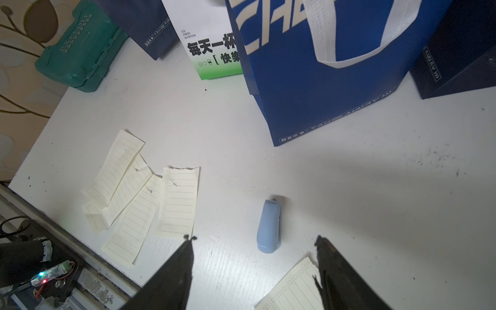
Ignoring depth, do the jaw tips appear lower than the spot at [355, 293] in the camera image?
No.
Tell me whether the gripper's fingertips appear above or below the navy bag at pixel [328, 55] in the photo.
In the photo, the gripper's fingertips are below the navy bag at pixel [328, 55].
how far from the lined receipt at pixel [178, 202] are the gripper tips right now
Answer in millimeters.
Distance is 241 millimeters.
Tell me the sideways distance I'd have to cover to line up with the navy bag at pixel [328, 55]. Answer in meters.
About 0.072 meters right.
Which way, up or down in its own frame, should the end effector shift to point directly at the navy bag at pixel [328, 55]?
You'd move up.
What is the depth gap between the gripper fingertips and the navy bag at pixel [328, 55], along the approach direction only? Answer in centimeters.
Still 12.8 centimeters.
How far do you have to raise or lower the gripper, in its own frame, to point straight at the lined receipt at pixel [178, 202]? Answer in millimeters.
The gripper should go 118 millimeters down.
